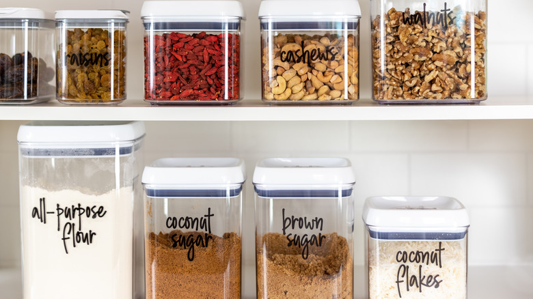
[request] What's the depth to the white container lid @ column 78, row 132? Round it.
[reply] Seen from the camera, the white container lid @ column 78, row 132 lies at a depth of 113 cm.
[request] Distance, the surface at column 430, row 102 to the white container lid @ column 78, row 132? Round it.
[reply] The surface at column 430, row 102 and the white container lid @ column 78, row 132 are 46 cm apart.
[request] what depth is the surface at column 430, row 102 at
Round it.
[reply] The camera sees the surface at column 430, row 102 at a depth of 113 cm.
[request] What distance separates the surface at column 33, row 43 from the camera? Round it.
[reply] The surface at column 33, row 43 appears at a camera distance of 119 cm.
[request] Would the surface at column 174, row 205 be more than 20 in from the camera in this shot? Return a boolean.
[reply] true
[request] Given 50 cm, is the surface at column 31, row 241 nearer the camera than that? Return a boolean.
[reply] false
